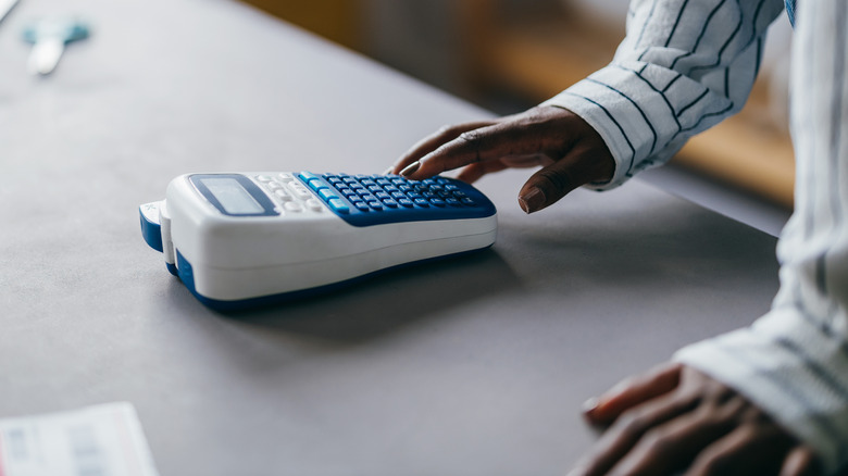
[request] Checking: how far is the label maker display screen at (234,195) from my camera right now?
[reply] about 0.640 m
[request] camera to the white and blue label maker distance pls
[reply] about 0.629 m
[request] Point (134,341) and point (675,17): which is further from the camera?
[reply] point (675,17)
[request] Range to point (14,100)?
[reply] about 0.913 m
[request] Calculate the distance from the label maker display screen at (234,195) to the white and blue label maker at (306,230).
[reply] about 0.045 m
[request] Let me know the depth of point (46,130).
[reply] about 0.857 m
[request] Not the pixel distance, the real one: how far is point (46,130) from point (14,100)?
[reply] about 0.075 m
